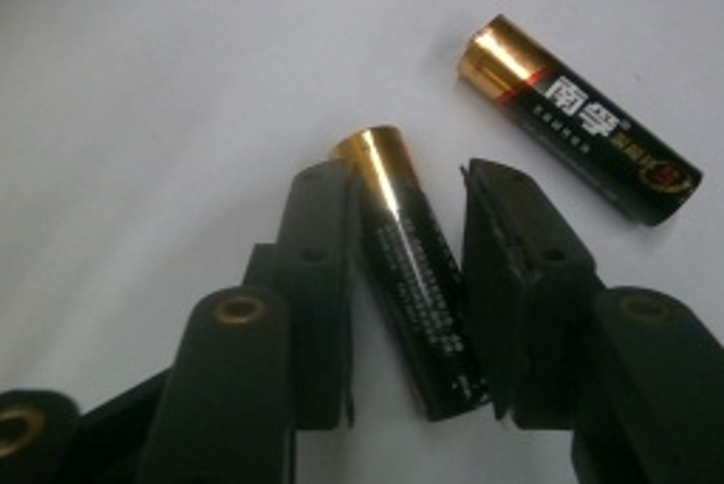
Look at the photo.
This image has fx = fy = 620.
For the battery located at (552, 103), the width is 1.4cm.
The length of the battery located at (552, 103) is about 4.9cm.
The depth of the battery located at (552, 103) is 11.6cm.
